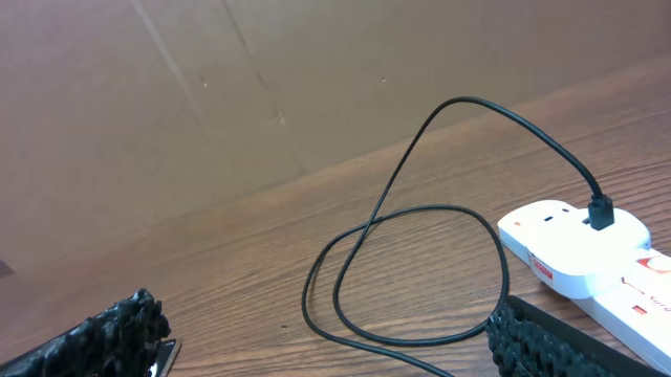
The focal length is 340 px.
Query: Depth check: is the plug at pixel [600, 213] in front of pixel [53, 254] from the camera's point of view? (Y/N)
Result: Y.
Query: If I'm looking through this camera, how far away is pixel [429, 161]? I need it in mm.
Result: The depth is 510 millimeters.
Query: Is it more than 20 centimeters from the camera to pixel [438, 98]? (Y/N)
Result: Y.
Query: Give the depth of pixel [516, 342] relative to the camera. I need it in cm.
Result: Around 8.5 centimeters.
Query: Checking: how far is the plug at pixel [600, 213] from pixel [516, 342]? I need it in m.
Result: ~0.187 meters
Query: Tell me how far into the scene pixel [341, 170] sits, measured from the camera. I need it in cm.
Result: Around 61.0 centimeters.
